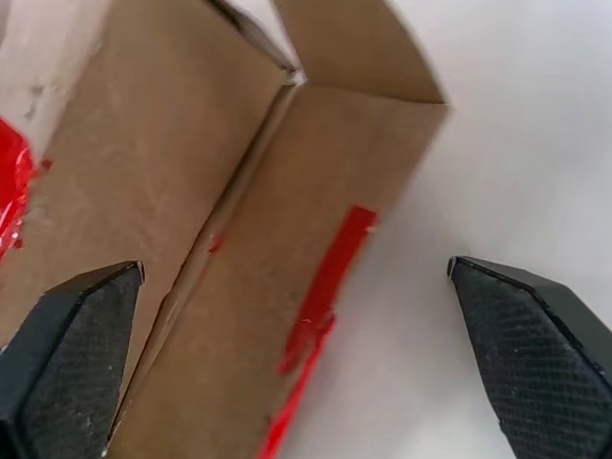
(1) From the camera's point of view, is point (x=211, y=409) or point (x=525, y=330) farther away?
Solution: point (x=211, y=409)
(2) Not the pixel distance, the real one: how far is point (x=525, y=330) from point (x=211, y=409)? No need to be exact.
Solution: 7 centimeters
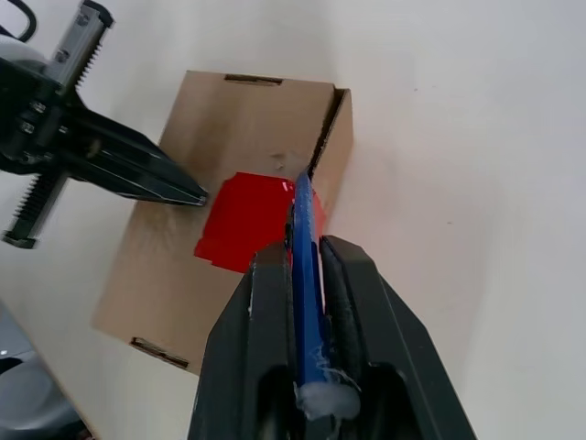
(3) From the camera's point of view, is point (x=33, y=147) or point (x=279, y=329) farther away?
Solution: point (x=33, y=147)
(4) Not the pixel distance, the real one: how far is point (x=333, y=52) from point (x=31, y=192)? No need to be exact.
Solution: 21 centimeters
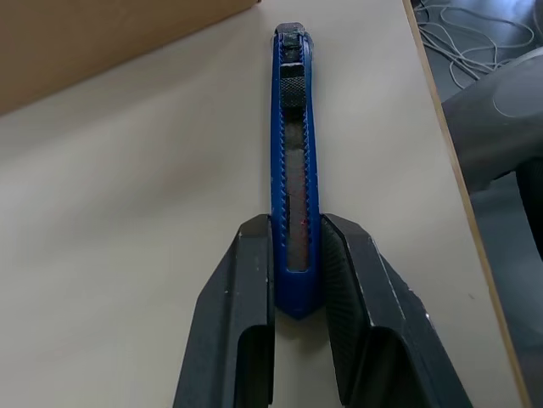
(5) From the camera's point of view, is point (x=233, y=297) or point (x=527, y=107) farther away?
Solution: point (x=527, y=107)
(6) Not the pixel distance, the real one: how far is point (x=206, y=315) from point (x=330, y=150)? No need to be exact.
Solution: 8 centimeters
